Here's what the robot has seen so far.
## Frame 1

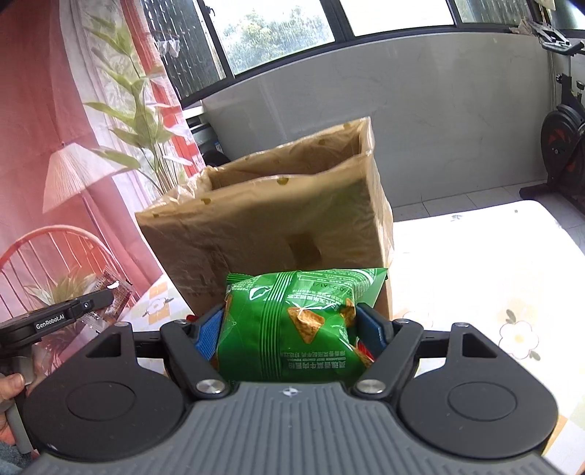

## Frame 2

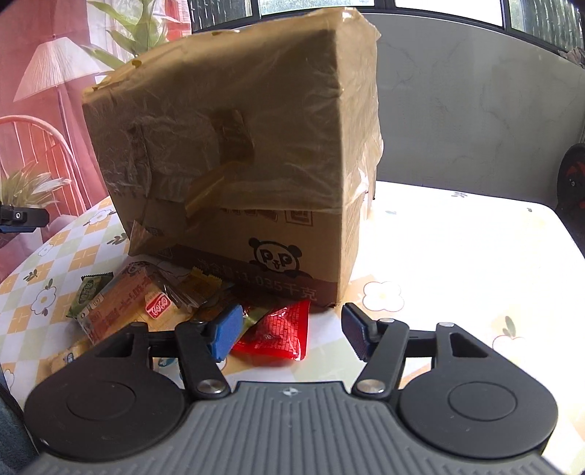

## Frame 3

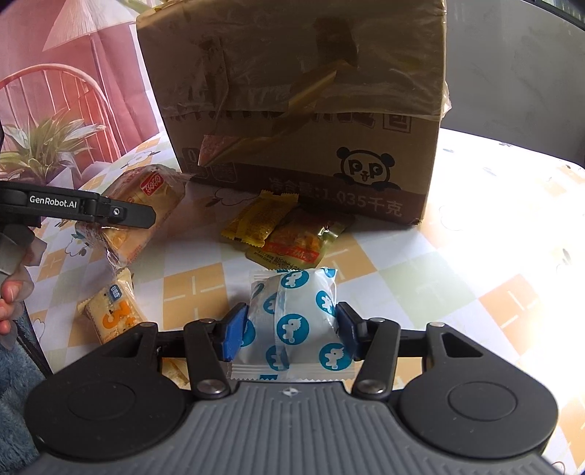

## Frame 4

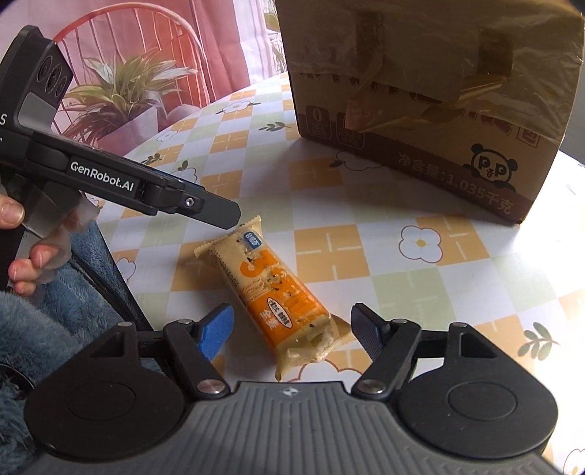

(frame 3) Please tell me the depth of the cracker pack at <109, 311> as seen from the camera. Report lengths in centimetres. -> 16.2
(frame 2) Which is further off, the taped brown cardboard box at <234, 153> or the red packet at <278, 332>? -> red packet
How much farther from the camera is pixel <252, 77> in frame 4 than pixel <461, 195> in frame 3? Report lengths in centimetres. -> 36.3
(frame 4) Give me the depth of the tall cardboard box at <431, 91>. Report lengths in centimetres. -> 17.9
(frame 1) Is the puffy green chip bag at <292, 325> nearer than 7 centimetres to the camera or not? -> no
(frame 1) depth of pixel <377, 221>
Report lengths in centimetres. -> 23.5
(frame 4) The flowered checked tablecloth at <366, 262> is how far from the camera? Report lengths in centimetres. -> 20.8
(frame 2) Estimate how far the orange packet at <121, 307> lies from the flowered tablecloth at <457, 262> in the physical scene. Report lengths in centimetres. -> 33.2
